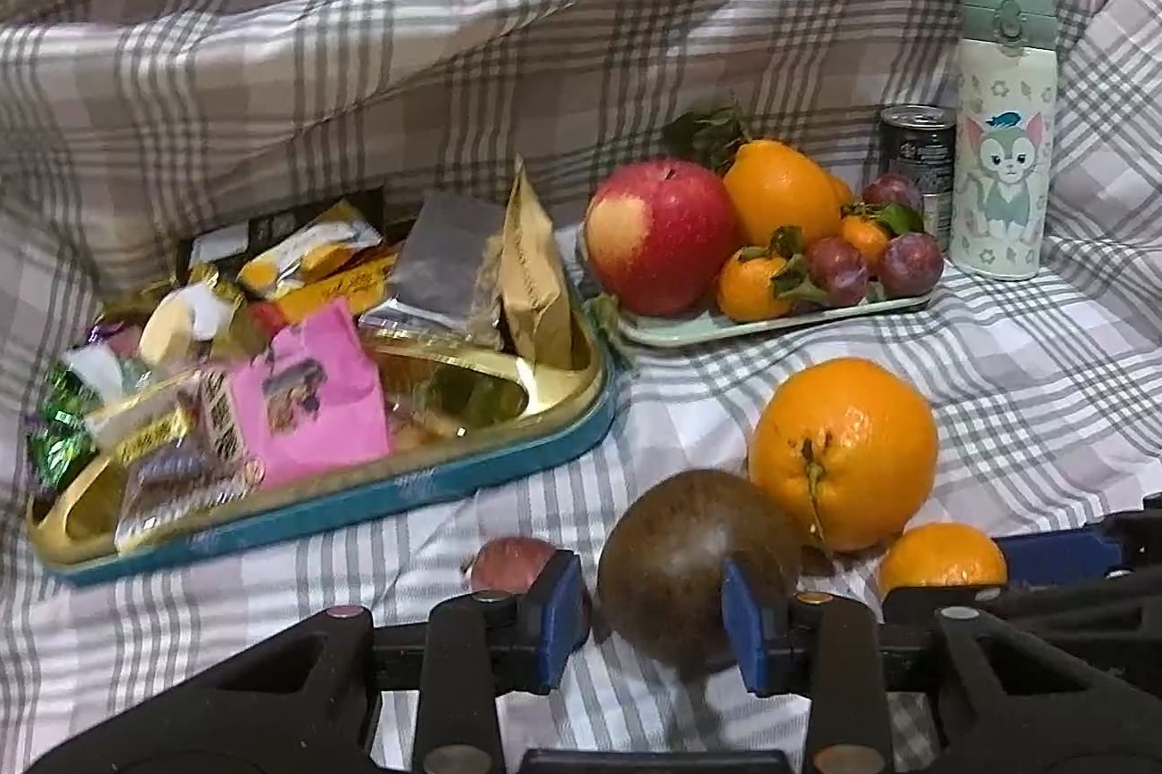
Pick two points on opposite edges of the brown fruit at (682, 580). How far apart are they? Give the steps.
Actual size ≈ 6.0 cm
Endpoints: (629, 642), (760, 491)
Size in pixels = sqrt((760 - 629)^2 + (642 - 491)^2) = 200 px
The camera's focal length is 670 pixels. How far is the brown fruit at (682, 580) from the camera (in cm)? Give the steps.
Depth = focal length * actual size / size in pixels = 670 * 6.0 / 200 = 20.1 cm
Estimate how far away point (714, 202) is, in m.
0.313
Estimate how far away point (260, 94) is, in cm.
25.9
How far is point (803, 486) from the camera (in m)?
0.209
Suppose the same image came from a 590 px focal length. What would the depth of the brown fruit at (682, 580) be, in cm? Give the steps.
Depth = focal length * actual size / size in pixels = 590 * 6.0 / 200 = 17.7 cm
